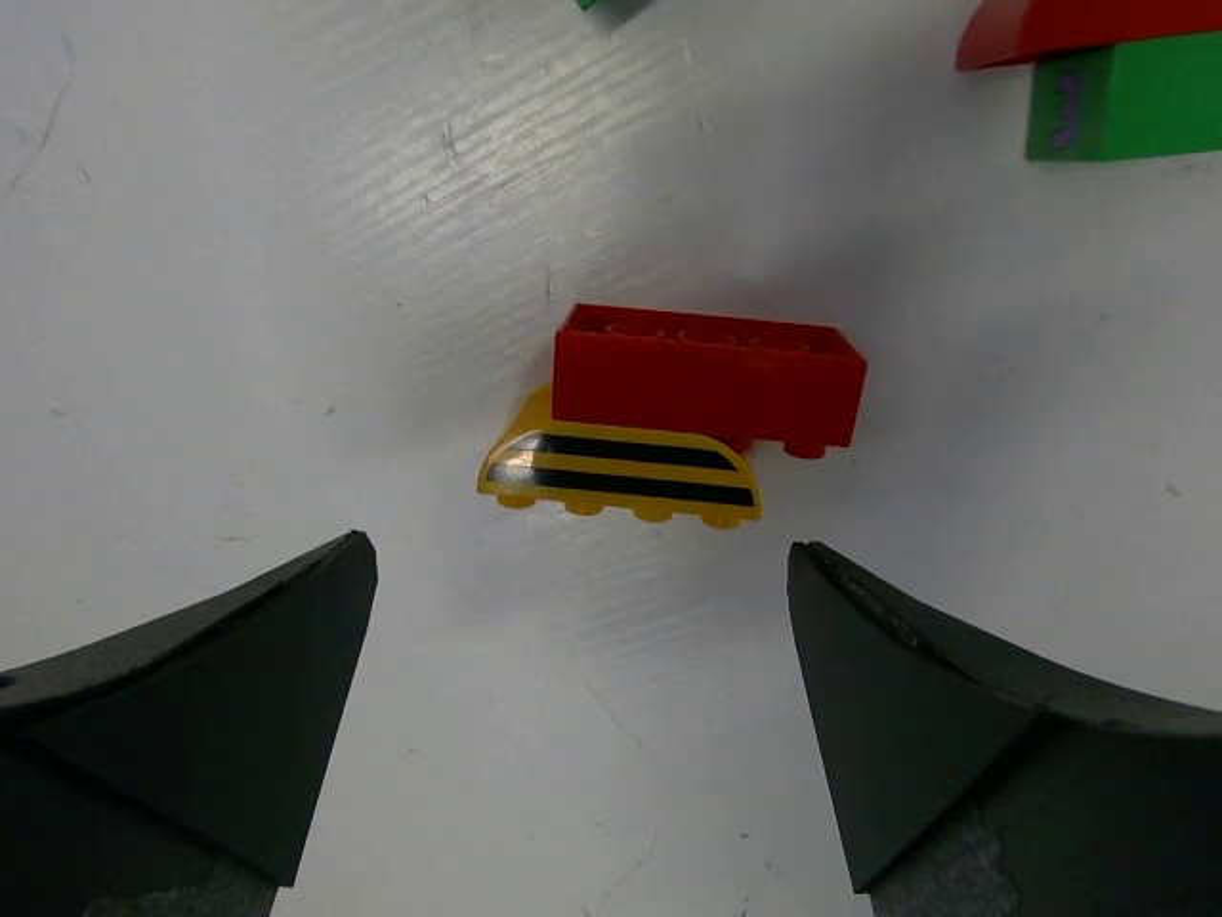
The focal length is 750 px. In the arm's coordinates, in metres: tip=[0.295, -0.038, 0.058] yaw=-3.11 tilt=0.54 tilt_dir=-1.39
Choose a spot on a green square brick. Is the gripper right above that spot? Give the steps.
Green square brick: pixel (1138, 100)
Going straight down, the gripper lands at: (590, 513)
Error right in the image ~ 0.097 m
Error up in the image ~ 0.083 m
Image right, in the arm's axes = (cos(yaw), sin(yaw)) = (cos(-3.11), sin(-3.11)) = (-1.000, -0.032)
Image up, in the arm's axes = (-sin(yaw), cos(yaw)) = (0.032, -1.000)
Move = error right * image right + error up * image up = 0.097 * (-1.000, -0.032) + 0.083 * (0.032, -1.000) = (-0.094, -0.086) m
New position = tip + move = (0.295, -0.038) + (-0.094, -0.086) = (0.201, -0.124) m
Length of the move = sqrt((-0.094)**2 + (-0.086)**2) = 0.127 m
Lined up (within 0.02 m)? 0.127 >= 0.02, so no
